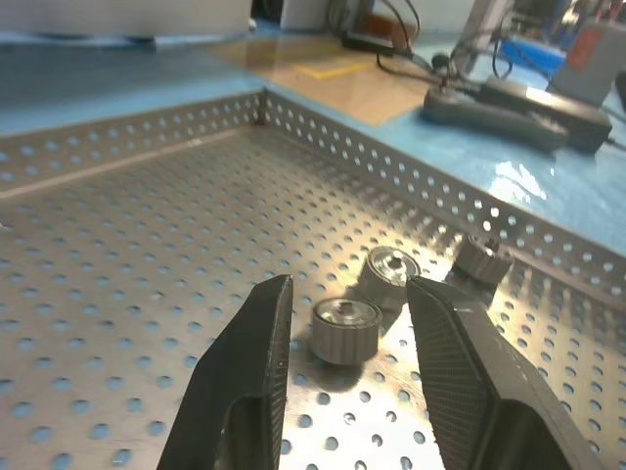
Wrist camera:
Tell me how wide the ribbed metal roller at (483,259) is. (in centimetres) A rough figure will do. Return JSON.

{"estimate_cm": 4}

